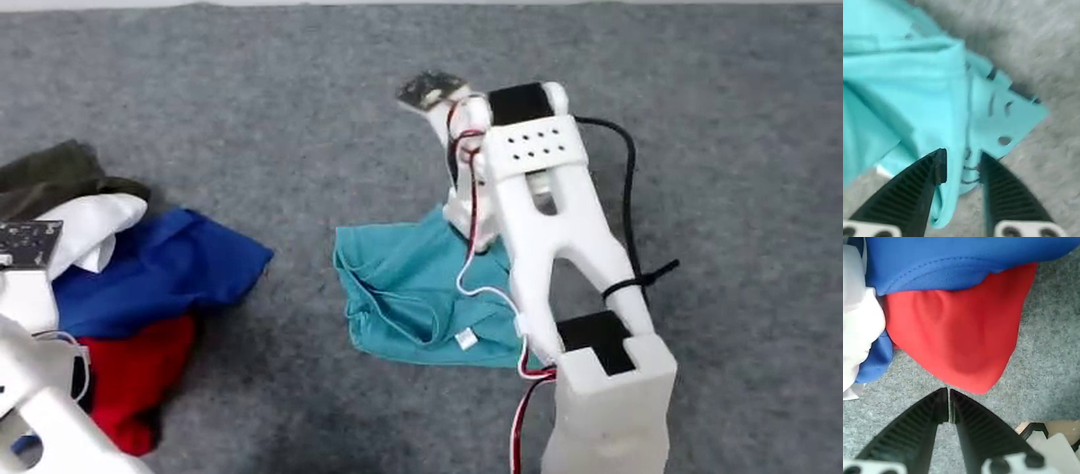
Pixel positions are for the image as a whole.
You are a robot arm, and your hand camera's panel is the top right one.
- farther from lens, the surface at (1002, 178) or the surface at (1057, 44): The surface at (1057, 44).
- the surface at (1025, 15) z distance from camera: 14.9 centimeters.
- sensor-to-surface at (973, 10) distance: 14.8 centimeters.
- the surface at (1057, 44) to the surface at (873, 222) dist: 15.2 centimeters.
